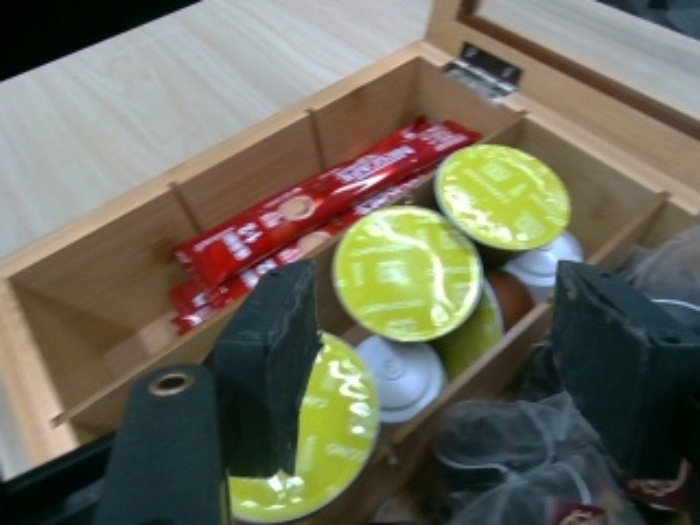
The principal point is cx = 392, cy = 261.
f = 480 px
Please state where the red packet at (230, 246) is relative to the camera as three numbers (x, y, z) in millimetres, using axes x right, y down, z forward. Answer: (-68, -7, 199)
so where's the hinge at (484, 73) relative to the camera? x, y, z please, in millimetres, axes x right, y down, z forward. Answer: (45, -92, 232)
